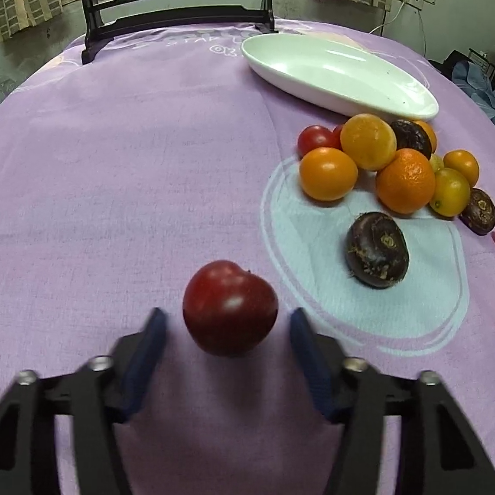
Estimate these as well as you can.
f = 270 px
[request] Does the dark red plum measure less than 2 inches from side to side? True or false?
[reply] True.
